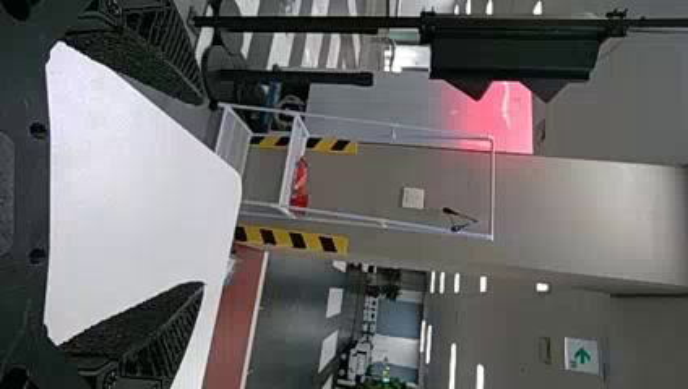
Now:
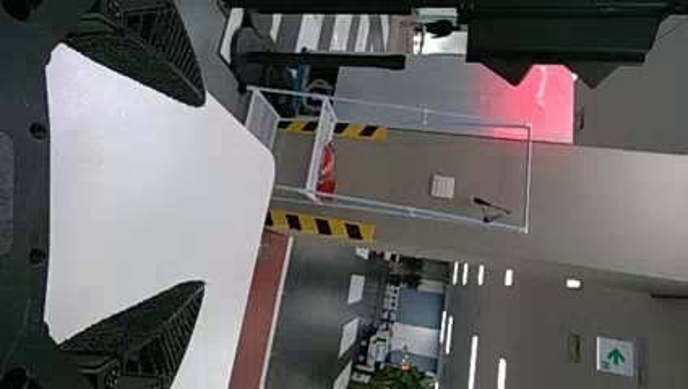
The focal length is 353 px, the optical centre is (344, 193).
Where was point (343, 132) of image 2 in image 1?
[315, 146]
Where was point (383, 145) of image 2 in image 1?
[355, 158]
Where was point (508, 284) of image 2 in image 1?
[483, 291]
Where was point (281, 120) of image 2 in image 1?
[253, 136]
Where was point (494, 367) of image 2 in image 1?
[472, 374]
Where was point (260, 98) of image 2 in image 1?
[232, 114]
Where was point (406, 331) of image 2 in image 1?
[386, 342]
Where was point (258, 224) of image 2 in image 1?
[226, 240]
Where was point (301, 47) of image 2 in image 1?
[272, 65]
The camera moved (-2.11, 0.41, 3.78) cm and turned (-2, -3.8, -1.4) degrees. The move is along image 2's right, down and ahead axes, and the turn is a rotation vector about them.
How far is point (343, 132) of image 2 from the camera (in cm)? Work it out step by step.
Match in image 1: (315, 146)
Lens distortion: small
Corrected for the turn = (315, 146) rotated by (2, 3.8, 1.4) degrees = (340, 133)
Parallax in x = 340 − 343 = -3 px, too small to triangulate
Estimated depth ≈ 225.4 cm
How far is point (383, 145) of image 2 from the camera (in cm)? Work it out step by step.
Match in image 1: (355, 158)
Lens distortion: small
Corrected for the turn = (355, 158) rotated by (2, 3.8, 1.4) degrees = (380, 146)
Parallax in x = 380 − 383 = -3 px, too small to triangulate
Estimated depth ≈ 218.2 cm
